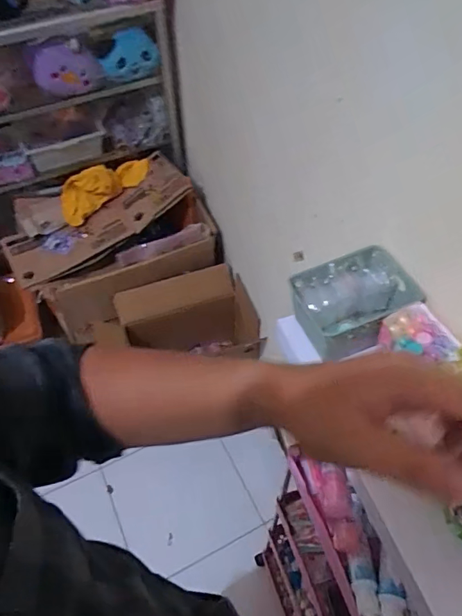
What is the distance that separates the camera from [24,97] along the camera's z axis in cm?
128.4

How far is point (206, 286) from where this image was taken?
148.9 cm

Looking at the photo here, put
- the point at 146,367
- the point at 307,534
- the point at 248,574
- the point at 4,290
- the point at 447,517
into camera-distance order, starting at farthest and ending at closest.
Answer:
the point at 4,290 → the point at 248,574 → the point at 307,534 → the point at 447,517 → the point at 146,367

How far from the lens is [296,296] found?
0.604m

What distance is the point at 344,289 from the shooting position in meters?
0.610

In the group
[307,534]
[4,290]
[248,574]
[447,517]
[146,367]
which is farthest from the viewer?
[4,290]

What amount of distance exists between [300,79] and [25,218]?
0.922 meters

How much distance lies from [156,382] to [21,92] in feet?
3.973

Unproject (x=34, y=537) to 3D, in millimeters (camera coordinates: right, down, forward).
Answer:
(-120, 140, 286)

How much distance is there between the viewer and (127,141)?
1.550 m

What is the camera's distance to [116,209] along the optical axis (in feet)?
4.851

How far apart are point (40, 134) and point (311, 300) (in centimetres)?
114.8

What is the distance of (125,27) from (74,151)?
0.407m

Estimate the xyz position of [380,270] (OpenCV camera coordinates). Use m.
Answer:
(0.193, -0.048, 0.604)

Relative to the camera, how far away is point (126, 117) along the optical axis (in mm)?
1494

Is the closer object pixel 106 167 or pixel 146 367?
pixel 146 367

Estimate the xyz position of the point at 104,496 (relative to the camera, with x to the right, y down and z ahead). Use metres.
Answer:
(-0.392, 0.588, 1.459)

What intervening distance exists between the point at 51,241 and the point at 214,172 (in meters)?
0.631

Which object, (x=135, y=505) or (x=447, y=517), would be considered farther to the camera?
(x=135, y=505)

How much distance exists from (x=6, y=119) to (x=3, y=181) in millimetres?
195

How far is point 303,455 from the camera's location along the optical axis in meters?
0.702

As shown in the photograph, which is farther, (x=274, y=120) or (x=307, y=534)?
(x=274, y=120)

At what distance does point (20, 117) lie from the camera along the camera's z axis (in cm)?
132.3
